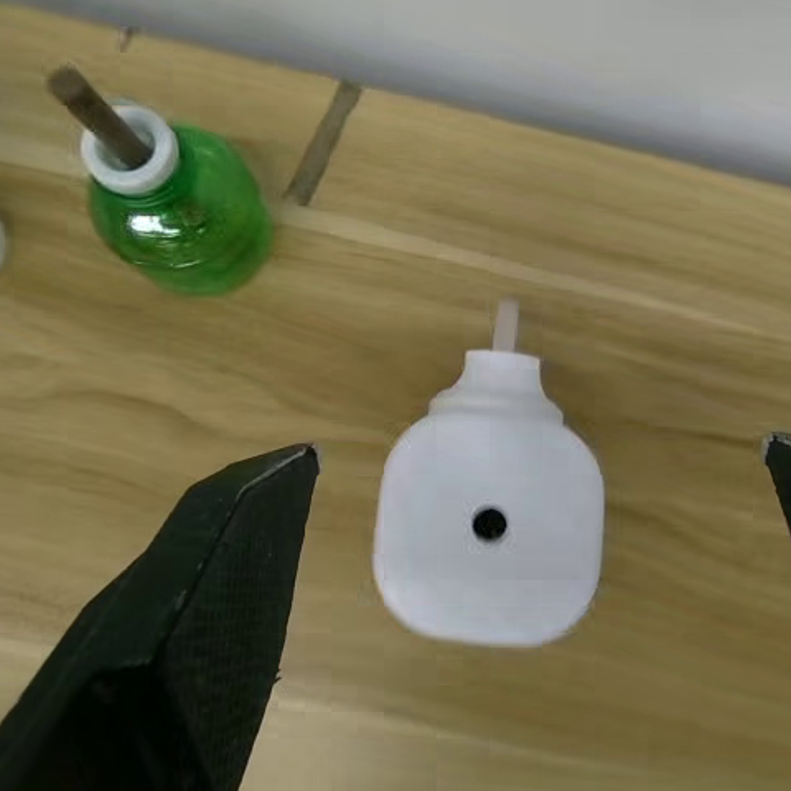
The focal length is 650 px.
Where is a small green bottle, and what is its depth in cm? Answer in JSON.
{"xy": [183, 215], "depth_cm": 16.0}
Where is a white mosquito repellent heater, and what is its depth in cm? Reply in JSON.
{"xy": [486, 556], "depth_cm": 14.2}
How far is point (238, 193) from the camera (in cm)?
17.3
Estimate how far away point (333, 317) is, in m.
0.20
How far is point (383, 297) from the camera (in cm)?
19.7
